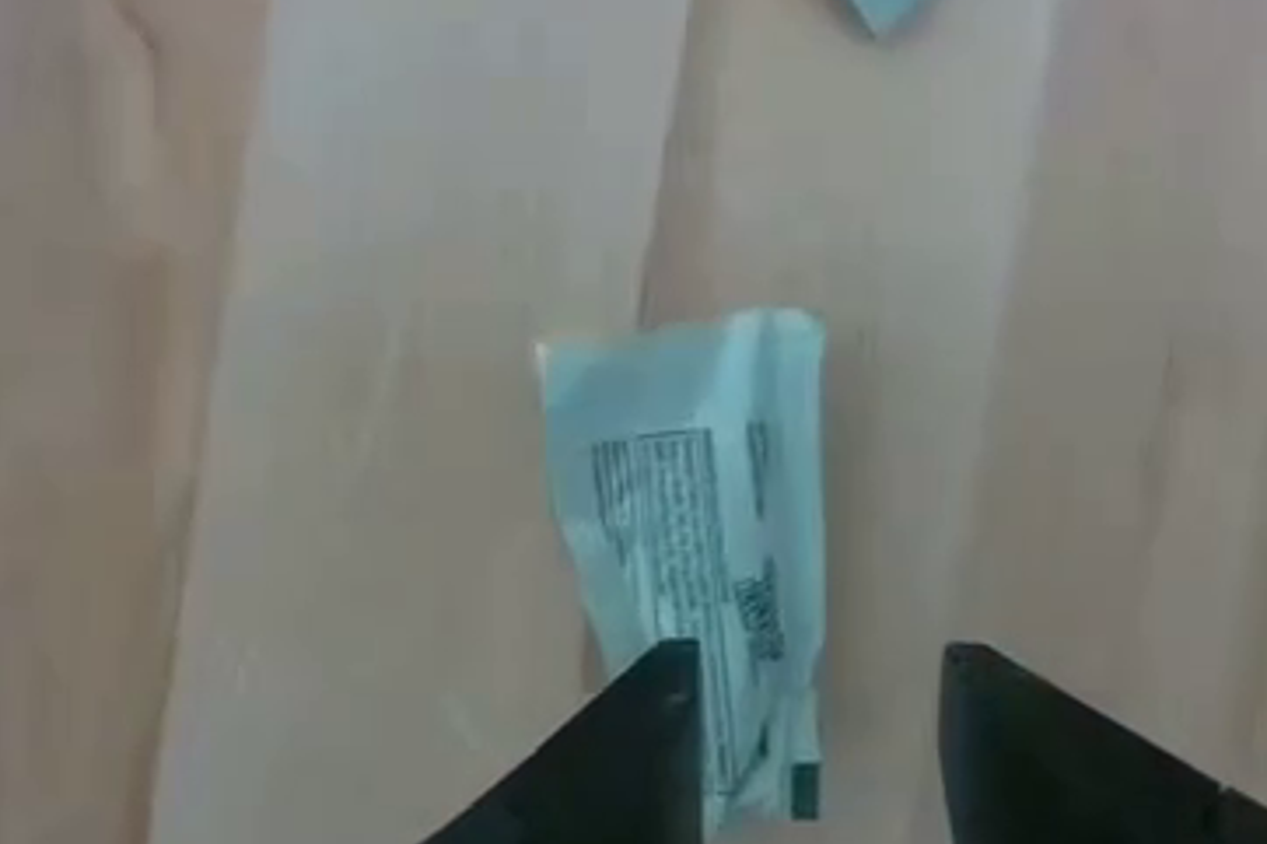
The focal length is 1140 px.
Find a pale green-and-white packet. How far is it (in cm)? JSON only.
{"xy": [687, 400], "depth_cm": 13.0}
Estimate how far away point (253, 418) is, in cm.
11.9
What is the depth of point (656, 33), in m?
0.127
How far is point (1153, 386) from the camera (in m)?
0.150
